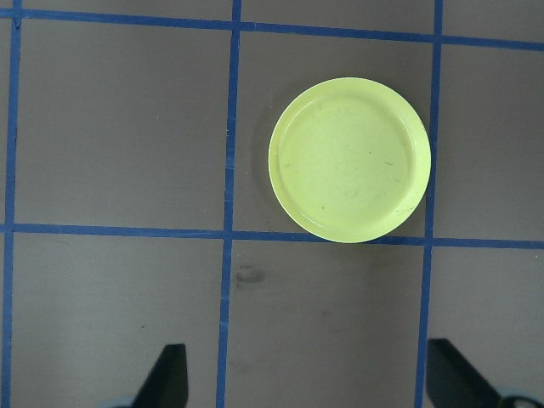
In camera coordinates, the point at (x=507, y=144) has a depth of 0.468m.
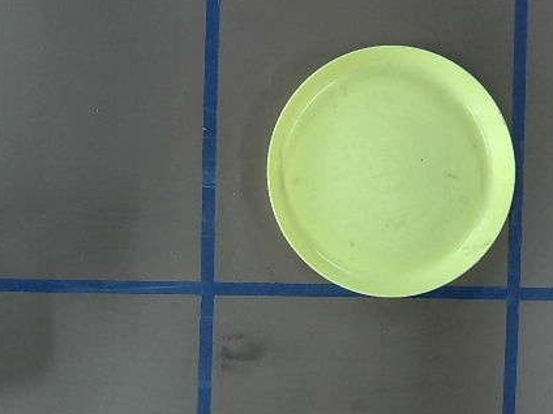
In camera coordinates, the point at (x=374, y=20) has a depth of 0.463m.
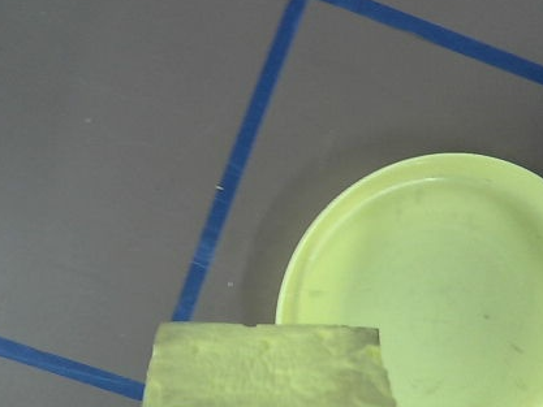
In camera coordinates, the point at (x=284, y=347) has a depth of 0.151m.
